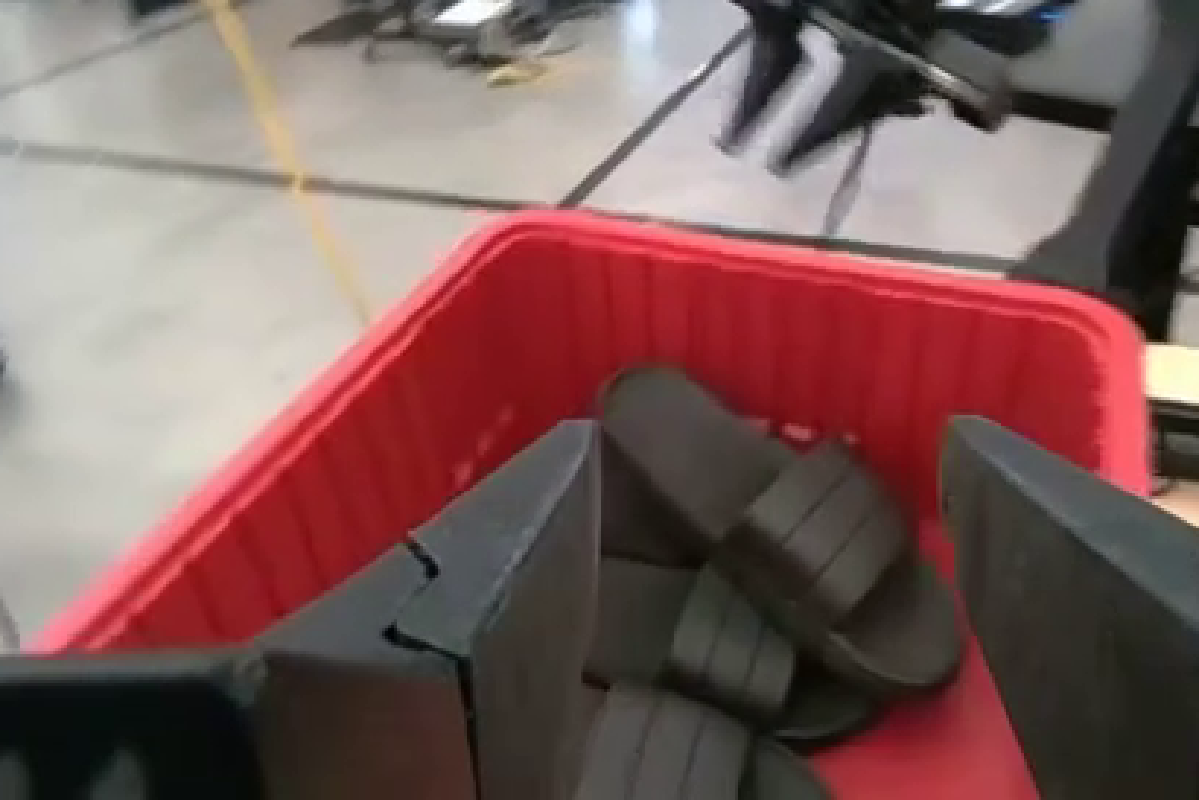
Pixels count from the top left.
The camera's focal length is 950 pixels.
The flip-flop located at <794, 524> measures 105 millimetres across.
Physically, the flip-flop located at <794, 524> is about 279 millimetres in length.
